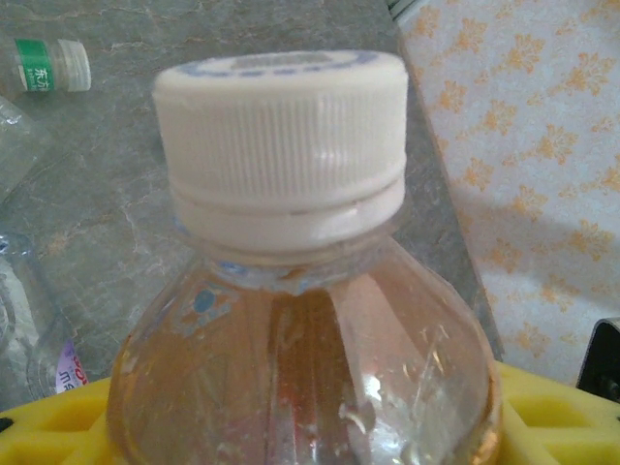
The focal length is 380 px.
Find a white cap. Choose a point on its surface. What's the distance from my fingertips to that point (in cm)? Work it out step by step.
Where the fingertips would meet: pixel (310, 374), depth ≈ 9.4 cm
White cap: pixel (285, 142), depth ≈ 5.3 cm
Forward = object depth - fingertip depth = 5.3 - 9.4 = -4.1 cm
Right of the fingertips ≈ -0.4 cm
Down from the fingertips ≈ -4.7 cm
Total distance = sqrt(forward^2 + right^2 + down^2) = sqrt((-4.1)^2 + (-0.4)^2 + (-4.7)^2) = 6.2 cm
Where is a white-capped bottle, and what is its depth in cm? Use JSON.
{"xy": [304, 344], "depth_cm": 5.7}
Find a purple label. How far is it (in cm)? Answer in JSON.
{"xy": [70, 373], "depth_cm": 26.2}
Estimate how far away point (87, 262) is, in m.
0.327
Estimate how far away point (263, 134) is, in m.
0.052
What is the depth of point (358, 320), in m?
0.060
